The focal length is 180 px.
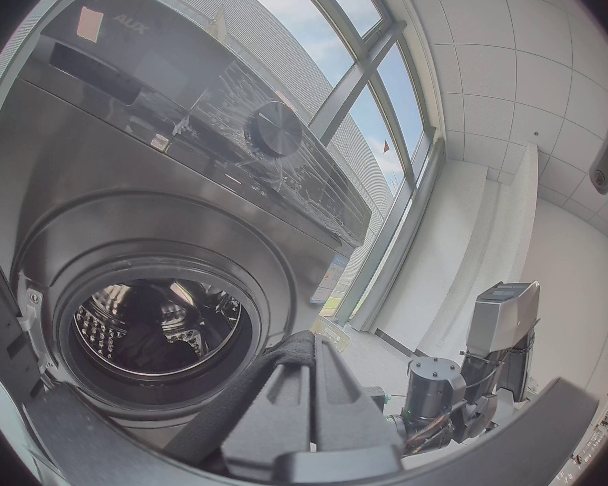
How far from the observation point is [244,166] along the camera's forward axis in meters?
0.169

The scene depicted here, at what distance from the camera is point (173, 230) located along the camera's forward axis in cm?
16.0

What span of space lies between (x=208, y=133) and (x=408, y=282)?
8.064ft

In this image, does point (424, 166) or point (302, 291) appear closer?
point (302, 291)

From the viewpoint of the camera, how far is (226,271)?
21.5 cm

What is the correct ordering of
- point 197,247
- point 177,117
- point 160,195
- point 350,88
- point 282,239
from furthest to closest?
point 350,88, point 282,239, point 197,247, point 160,195, point 177,117

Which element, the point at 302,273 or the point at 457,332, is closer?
the point at 302,273

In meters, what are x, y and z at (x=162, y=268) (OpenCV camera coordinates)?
(-0.147, 0.026, 0.158)

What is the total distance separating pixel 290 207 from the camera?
0.230 meters

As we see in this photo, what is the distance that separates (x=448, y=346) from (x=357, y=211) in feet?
8.745

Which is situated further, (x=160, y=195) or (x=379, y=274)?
(x=379, y=274)

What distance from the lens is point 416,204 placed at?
2.019 metres

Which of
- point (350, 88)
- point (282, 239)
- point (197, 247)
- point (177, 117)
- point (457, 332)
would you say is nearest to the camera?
point (177, 117)

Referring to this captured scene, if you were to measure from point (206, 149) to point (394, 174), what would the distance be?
81.08 inches

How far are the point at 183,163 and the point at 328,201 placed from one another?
0.197m

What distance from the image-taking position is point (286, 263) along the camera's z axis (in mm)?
266

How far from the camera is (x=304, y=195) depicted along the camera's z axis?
228mm

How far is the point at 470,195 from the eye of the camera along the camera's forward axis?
1.794 m

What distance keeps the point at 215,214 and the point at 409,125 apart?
2.269 metres

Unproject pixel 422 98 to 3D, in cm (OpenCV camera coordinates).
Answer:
(134.3, -166.3, 144.6)

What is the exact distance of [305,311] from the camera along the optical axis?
1.160 ft

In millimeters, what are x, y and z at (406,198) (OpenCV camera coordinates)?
(1252, -549, 1976)

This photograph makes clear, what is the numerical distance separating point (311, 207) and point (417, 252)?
232.3cm
